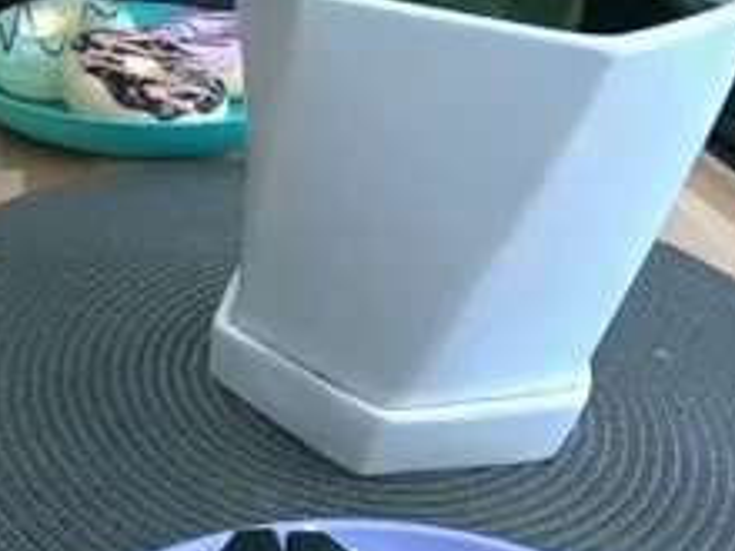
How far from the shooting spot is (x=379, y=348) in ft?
1.026

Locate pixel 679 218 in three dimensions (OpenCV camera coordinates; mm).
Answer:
(141, -24, 540)

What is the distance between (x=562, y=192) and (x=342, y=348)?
0.079m

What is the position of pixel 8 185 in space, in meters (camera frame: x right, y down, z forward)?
(-0.164, -0.042, 0.482)

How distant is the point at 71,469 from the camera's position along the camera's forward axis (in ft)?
1.015

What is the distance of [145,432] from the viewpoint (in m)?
0.330

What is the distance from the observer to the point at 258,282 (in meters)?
0.322

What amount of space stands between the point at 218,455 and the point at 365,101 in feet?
0.389

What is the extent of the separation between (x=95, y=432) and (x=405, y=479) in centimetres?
9.6

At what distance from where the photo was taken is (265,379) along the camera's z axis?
33.7 centimetres

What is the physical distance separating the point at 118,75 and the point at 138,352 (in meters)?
0.200

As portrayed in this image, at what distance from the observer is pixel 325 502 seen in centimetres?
31.3

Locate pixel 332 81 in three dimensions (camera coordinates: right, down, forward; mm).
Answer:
(-10, -46, 272)

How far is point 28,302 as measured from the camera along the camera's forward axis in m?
0.391

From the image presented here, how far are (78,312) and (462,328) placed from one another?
0.512 ft

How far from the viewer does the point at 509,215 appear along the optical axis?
0.920 feet

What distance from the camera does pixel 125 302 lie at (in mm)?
401

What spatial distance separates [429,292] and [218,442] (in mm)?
85
